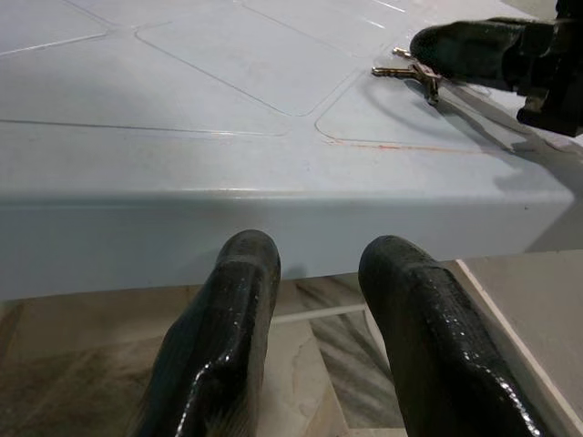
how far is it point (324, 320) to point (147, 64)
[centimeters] 88.1 cm
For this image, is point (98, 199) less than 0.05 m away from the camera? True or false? False
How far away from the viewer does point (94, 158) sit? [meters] 0.114 m
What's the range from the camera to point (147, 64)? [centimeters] 17.2 cm
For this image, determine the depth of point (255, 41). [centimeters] 22.8 cm
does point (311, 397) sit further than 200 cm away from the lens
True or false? False
